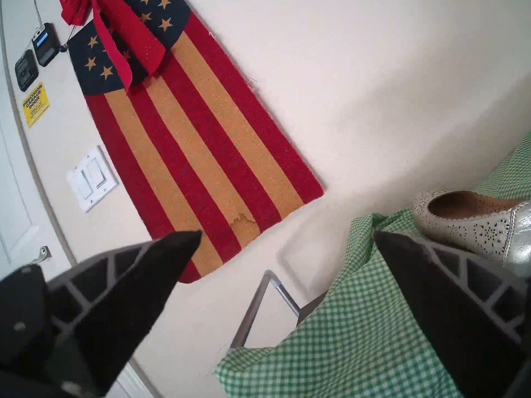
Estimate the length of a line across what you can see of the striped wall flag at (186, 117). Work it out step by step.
Physical span ≈ 33.5 cm
Edges: (115, 167), (243, 78)
Apparent span = √((243 - 115)² + (167 - 78)²) = 156 px
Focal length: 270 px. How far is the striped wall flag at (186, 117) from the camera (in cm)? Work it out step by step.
Distance from the camera = focal length × physical span / apparent span = 270 × 33.5 / 156 = 58.0 cm
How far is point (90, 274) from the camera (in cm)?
6.6
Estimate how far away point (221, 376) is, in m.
0.199
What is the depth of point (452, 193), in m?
0.359
